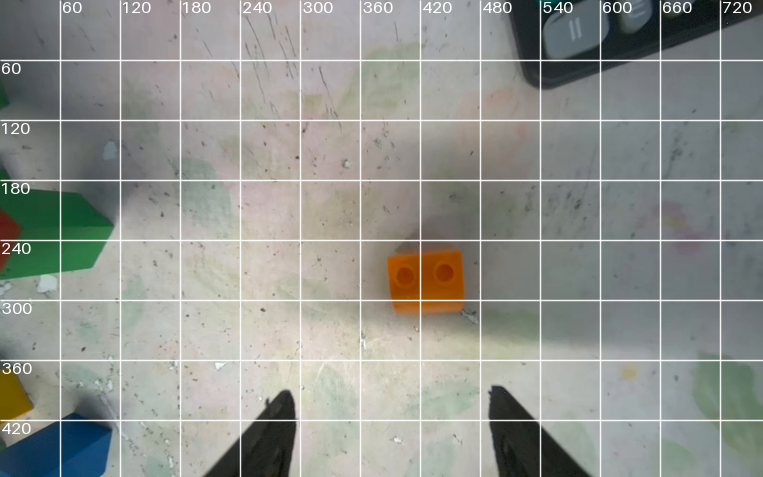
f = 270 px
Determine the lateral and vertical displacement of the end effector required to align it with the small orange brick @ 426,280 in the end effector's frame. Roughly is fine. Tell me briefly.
Translate 16 mm right and 26 mm up.
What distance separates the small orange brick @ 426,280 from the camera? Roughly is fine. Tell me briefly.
Roughly 113 mm.
